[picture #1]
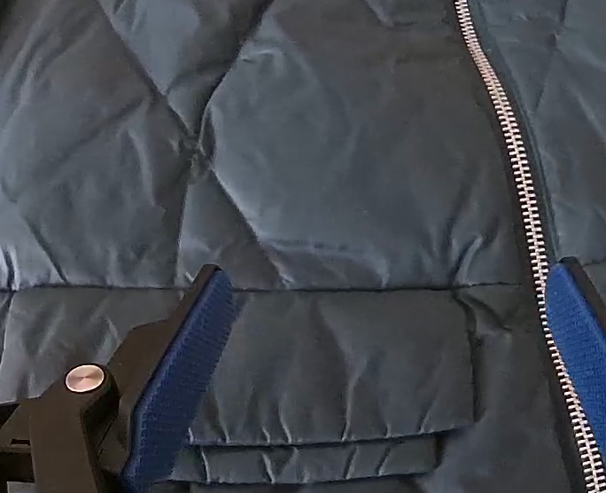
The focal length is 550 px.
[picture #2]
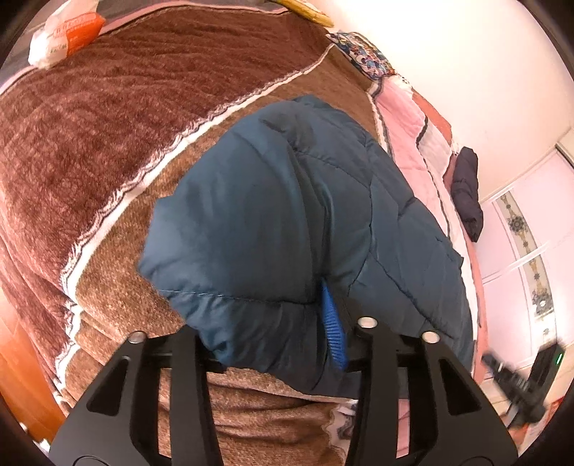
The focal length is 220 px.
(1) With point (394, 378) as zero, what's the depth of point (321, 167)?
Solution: 4.1 inches
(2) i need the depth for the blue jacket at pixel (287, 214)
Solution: 4.3 inches
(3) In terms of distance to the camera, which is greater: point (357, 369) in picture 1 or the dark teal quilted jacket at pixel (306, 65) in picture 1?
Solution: the dark teal quilted jacket at pixel (306, 65) in picture 1
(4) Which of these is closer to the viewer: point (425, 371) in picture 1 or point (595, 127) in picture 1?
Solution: point (425, 371) in picture 1
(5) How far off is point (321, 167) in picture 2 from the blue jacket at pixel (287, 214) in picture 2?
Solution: 2.4 inches
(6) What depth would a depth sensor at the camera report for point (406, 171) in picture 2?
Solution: 22.4 inches
